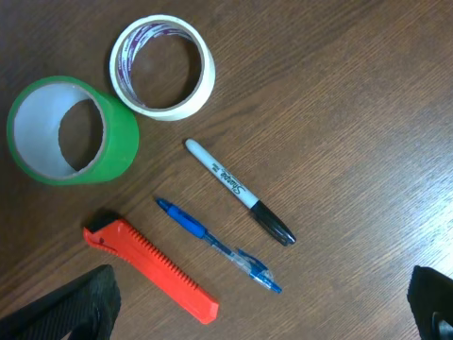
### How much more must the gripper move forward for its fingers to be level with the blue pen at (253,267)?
14.9cm

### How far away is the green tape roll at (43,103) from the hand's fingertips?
27.5cm

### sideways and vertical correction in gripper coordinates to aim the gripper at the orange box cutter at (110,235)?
left 14.4cm, down 10.1cm

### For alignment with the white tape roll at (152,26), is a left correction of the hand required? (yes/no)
yes

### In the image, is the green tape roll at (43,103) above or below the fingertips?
above

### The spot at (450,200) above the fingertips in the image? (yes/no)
yes

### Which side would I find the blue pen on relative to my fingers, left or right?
left

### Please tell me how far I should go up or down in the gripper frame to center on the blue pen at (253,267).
down 13.0cm

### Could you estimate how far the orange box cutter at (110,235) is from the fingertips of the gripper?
23.6cm

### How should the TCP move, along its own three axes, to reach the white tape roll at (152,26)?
left 10.5cm, up 7.4cm, forward 23.3cm

